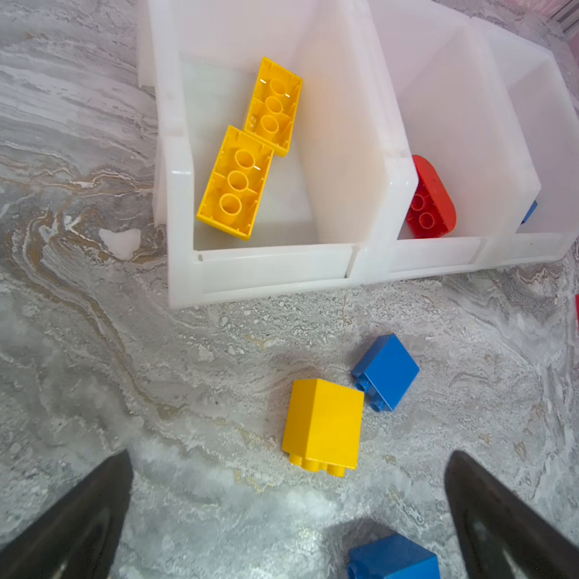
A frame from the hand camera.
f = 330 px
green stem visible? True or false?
false
